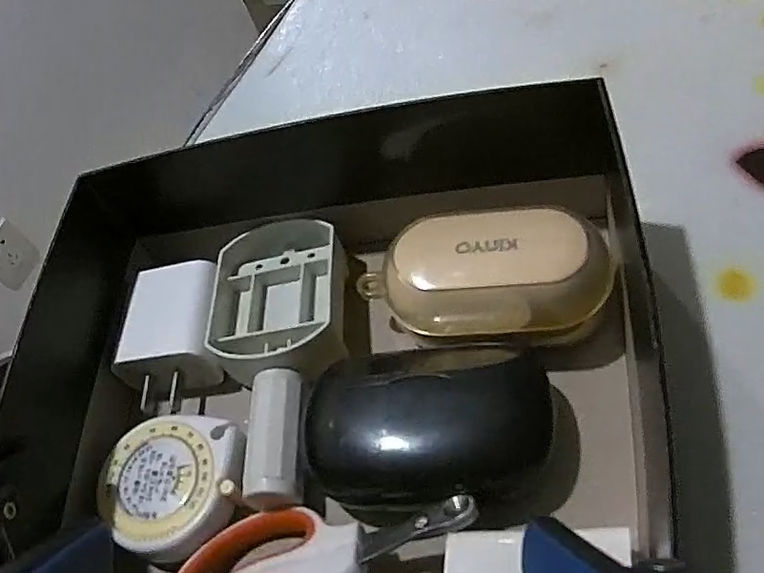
In the picture, is moving to the round tape measure from the centre a move away from or towards the right edge?
[A] towards
[B] away from
B
To protect a centred gripper from the round tape measure, on which side should a bumper pad go, right or left?
[A] left
[B] right
A
Panning which way, left or right, would carry the tan earbud case located at (500, 272) out of view before it ever reaches the centre?
[A] left
[B] right
A
